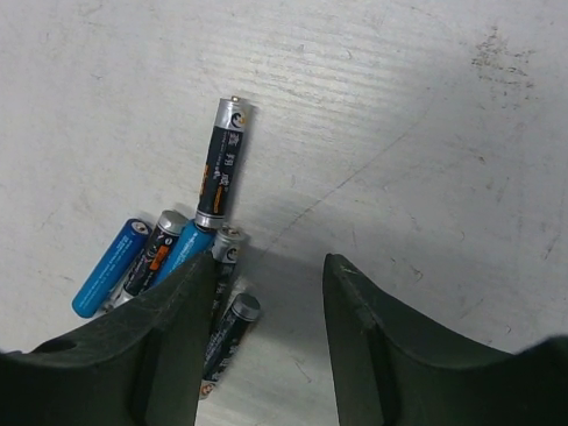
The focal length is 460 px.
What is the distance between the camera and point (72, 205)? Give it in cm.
17.3 centimeters
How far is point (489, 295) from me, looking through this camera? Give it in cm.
14.1 centimeters
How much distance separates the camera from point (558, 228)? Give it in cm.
13.3 centimeters
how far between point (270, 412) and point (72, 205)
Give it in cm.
10.7 centimeters
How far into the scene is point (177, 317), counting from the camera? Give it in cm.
9.3 centimeters
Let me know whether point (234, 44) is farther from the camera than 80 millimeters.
yes
